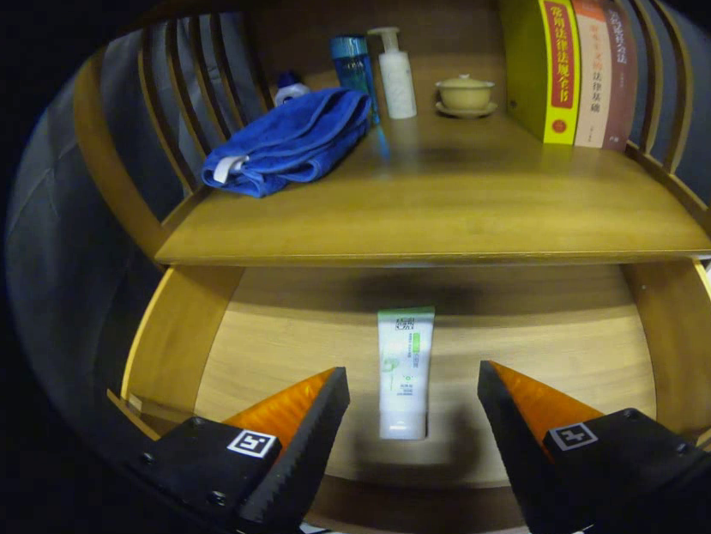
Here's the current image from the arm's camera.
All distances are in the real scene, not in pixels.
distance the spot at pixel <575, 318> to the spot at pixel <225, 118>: 55.2 cm
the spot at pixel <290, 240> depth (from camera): 20.9 cm
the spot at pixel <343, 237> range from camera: 19.4 cm
